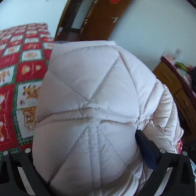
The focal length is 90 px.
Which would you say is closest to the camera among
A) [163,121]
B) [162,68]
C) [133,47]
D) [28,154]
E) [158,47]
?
[28,154]

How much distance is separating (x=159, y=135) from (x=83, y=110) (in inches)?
4.51

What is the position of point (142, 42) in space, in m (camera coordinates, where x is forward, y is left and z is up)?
(1.211, -0.755, 0.947)

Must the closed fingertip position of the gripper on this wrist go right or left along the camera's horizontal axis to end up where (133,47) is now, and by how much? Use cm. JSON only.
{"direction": "right", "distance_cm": 62.8}

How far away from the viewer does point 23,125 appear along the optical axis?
4.24 inches

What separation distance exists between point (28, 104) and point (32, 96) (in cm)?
2.1

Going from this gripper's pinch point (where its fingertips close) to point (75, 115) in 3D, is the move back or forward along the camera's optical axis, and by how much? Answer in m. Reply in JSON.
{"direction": "back", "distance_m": 0.054}

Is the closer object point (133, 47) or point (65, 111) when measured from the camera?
point (65, 111)

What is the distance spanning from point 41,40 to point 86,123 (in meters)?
0.46

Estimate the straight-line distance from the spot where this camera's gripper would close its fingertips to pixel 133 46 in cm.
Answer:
168.7

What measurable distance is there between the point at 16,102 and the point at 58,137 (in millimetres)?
136

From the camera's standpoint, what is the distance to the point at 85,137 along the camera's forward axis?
67 millimetres

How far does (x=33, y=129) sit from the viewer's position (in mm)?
113

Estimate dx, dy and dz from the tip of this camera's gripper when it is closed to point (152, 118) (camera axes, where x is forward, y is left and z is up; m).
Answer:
(0.004, -0.097, 0.009)

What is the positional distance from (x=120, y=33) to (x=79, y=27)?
251.3cm

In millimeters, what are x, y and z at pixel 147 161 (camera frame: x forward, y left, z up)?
(68, -52, -63)

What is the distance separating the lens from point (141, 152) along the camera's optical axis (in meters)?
0.08

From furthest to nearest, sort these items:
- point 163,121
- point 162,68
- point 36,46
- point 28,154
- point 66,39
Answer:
point 66,39 > point 162,68 > point 36,46 > point 163,121 > point 28,154

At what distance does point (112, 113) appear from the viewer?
3.42 inches

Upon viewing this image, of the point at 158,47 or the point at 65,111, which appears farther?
the point at 158,47

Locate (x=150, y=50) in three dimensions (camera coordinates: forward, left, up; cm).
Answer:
(116.7, -84.1, 76.2)

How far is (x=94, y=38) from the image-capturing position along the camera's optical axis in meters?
1.83

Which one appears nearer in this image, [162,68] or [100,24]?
[162,68]

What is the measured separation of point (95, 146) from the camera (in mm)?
65

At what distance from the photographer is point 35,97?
0.15m

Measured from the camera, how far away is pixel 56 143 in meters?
0.06
